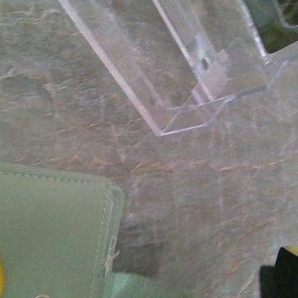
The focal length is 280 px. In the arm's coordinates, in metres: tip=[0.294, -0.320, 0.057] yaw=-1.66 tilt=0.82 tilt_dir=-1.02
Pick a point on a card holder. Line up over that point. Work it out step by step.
Card holder: pixel (9, 222)
Where the gripper would land: (92, 242)
Error right in the image ≈ -0.032 m
Error up in the image ≈ 0.013 m
Image right, in the arm's axes = (cos(yaw), sin(yaw)) = (cos(-1.66), sin(-1.66)) = (-0.089, -0.996)
Image up, in the arm's axes = (-sin(yaw), cos(yaw)) = (0.996, -0.089)
Move = error right * image right + error up * image up = -0.032 * (-0.089, -0.996) + 0.013 * (0.996, -0.089) = (0.016, 0.031) m
Target = tip + move = (0.294, -0.320) + (0.016, 0.031) = (0.310, -0.289) m
Distance to move = sqrt(0.016^2 + 0.031^2) = 0.035 m
Lined up to begin with (within 0.02 m)? 0.035 >= 0.02, so no
